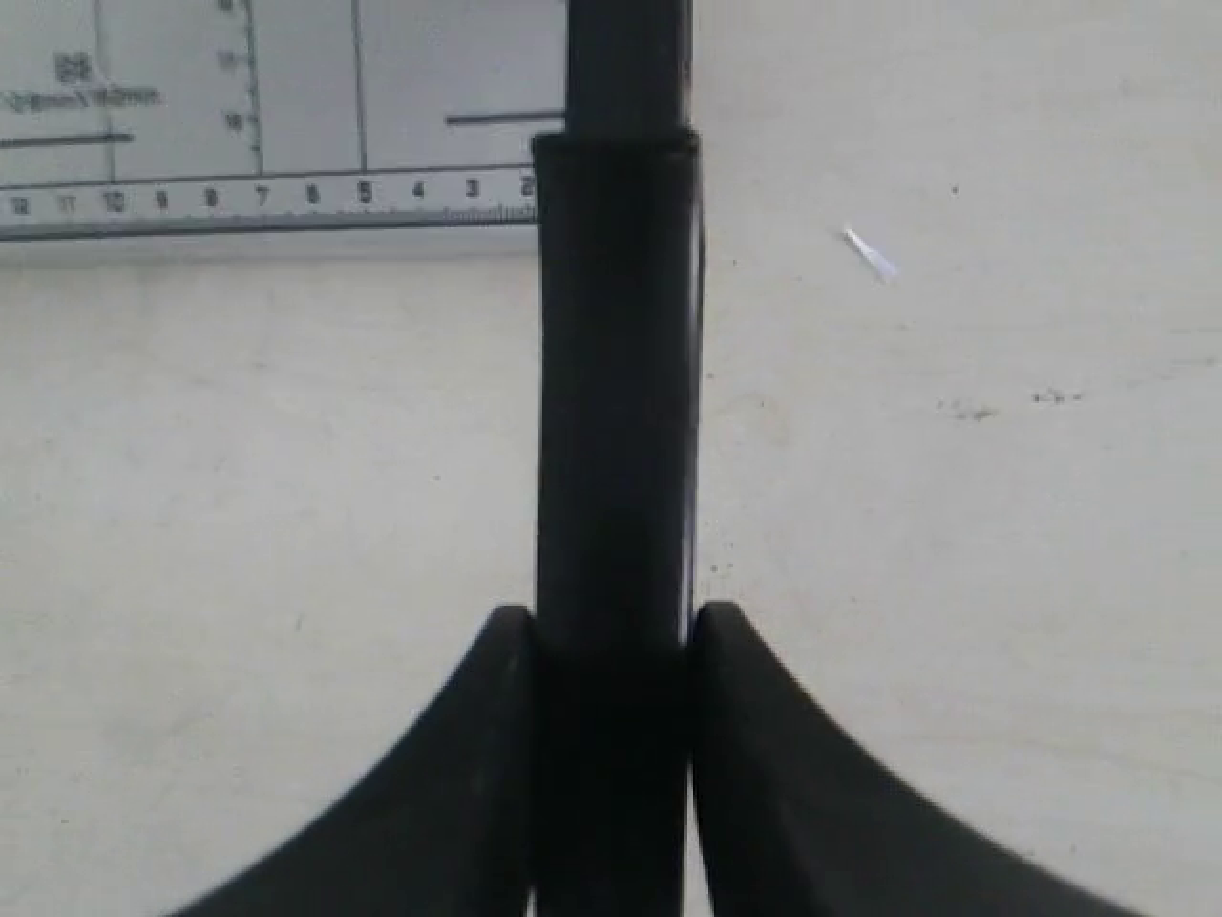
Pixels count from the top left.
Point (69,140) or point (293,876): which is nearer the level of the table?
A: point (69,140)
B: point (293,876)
A
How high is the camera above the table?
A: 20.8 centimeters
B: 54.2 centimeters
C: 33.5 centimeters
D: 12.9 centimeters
A
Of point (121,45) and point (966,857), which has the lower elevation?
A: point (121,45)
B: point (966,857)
A
